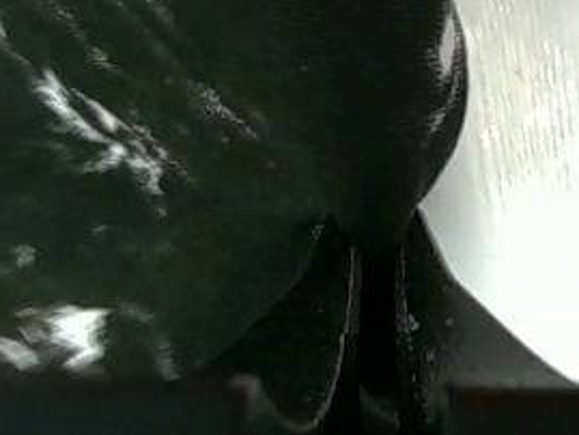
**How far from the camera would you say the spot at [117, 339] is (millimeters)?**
309 millimeters.

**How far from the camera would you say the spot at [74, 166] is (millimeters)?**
288 millimeters.

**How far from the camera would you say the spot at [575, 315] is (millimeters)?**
298 millimeters.

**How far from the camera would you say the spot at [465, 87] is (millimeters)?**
273 millimeters.

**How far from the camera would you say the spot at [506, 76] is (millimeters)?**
270 millimeters.

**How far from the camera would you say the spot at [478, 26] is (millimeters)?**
265 millimeters.

